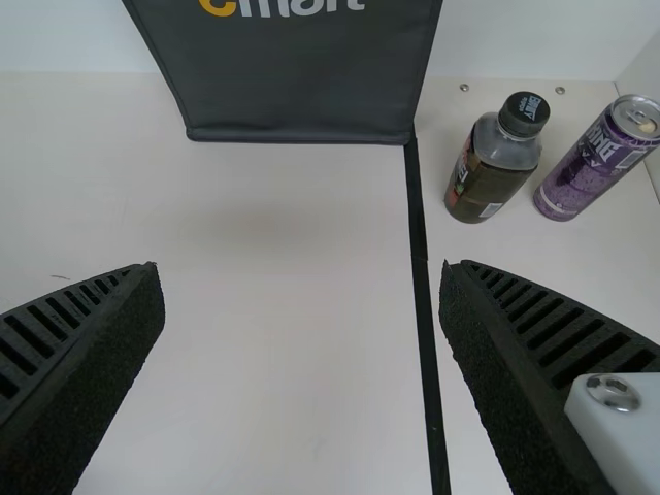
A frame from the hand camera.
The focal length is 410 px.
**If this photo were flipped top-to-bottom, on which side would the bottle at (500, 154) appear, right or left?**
Right

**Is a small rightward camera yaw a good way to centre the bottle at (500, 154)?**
Yes

